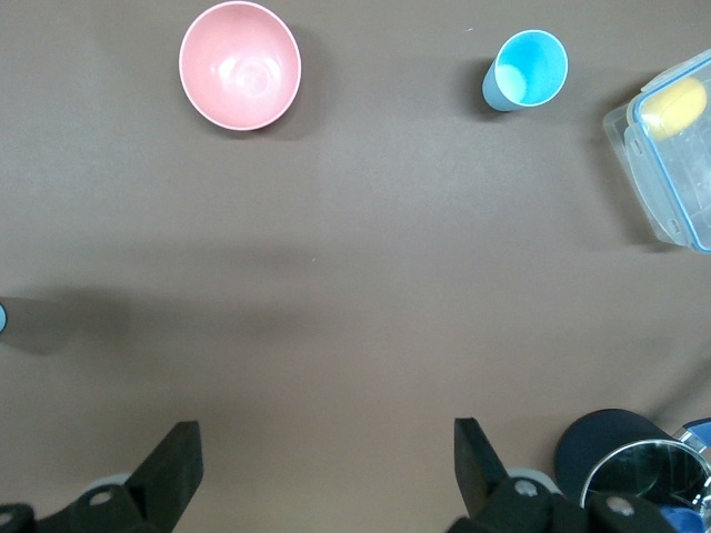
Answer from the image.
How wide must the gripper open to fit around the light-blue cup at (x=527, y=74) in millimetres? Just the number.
80
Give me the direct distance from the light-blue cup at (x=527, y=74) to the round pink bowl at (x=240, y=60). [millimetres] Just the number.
345
